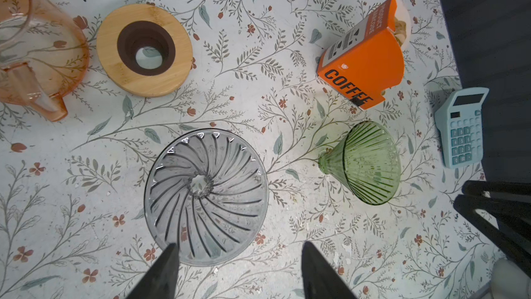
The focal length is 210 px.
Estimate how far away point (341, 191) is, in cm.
33.3
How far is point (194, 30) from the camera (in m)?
0.283
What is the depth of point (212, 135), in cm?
19.3
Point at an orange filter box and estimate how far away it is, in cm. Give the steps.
Location: (361, 63)
Opposite edges: (351, 28), (398, 83)
Size in pixels = sqrt((398 - 351)^2 + (83 - 28)^2) = 72 px
Physical size ≈ 9.6 cm
Distance = focal length * physical size / size in pixels = 210 * 9.6 / 72 = 28.0 cm
